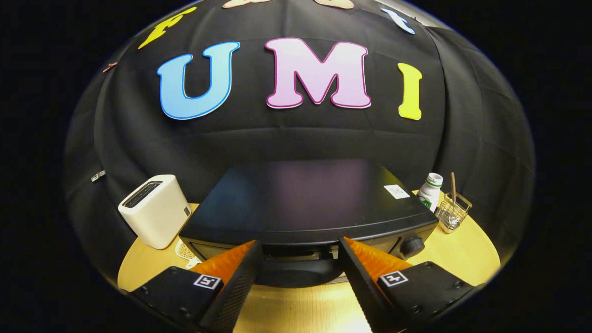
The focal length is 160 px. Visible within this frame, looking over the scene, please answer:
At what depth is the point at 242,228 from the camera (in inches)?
6.10

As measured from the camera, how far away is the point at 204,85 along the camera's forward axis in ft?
1.368

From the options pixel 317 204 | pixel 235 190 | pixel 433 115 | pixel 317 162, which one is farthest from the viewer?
pixel 433 115

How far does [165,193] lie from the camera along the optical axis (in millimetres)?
330

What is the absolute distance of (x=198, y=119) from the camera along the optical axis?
463mm

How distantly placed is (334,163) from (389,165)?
0.449 m

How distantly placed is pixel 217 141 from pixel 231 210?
1.330 ft

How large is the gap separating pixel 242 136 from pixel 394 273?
0.539 m

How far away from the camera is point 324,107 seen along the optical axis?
1.643ft

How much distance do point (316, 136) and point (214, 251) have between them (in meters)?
0.482

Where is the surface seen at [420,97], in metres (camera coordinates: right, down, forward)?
(0.551, -0.369, 0.505)

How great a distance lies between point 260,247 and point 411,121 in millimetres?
743

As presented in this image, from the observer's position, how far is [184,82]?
394 mm

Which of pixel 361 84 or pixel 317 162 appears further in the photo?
pixel 361 84

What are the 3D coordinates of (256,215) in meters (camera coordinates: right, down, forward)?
(-0.046, 0.063, 0.176)

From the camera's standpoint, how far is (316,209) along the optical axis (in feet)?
0.599

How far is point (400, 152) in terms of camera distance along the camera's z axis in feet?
1.974

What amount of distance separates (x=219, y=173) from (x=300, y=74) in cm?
48.1

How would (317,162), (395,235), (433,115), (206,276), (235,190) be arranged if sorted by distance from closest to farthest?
(206,276) → (395,235) → (235,190) → (317,162) → (433,115)

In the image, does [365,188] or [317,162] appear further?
[317,162]

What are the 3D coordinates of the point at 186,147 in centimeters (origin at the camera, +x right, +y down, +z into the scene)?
(-39.7, -8.6, 49.5)

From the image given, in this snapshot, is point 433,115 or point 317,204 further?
point 433,115

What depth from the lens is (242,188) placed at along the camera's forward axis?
233 millimetres
